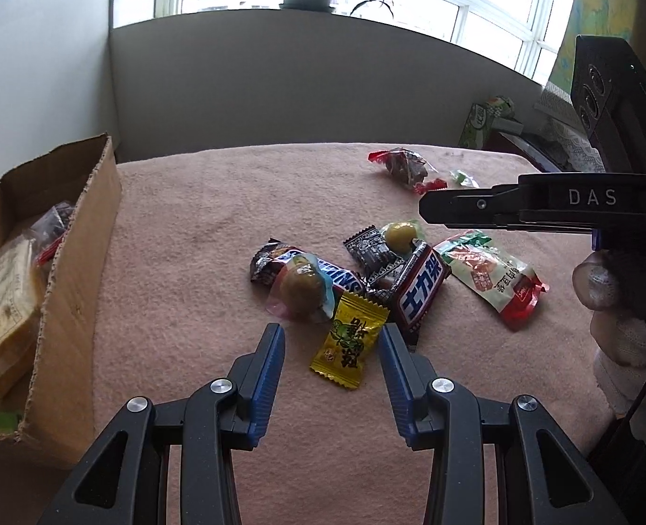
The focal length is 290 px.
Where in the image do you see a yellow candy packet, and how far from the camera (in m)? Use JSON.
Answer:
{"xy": [349, 342], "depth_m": 0.149}

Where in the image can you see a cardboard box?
[69, 281]

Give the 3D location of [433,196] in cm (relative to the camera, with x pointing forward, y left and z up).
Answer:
(14.9, -6.1, 3.6)

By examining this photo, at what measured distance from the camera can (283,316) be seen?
6.73 inches

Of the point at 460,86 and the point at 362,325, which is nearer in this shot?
the point at 362,325

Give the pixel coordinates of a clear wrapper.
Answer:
[299,289]

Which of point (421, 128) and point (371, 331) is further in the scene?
point (421, 128)

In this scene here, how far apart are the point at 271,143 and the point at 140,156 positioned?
383 millimetres

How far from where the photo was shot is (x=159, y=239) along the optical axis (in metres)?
0.200

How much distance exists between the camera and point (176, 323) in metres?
0.156

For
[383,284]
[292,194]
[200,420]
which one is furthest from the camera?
[292,194]

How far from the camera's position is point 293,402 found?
135 mm

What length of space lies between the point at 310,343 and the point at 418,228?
5.66 inches

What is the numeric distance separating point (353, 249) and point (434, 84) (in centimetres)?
82.9

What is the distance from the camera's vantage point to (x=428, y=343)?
167 millimetres

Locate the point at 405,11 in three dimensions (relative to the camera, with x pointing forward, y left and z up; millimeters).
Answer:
(1109, -446, 1392)

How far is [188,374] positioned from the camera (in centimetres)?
13.5

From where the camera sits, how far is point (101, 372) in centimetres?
12.2

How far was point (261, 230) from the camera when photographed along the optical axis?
0.221 metres

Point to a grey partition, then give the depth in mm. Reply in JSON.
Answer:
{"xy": [289, 94], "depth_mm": 670}

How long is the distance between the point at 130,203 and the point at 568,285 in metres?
0.442
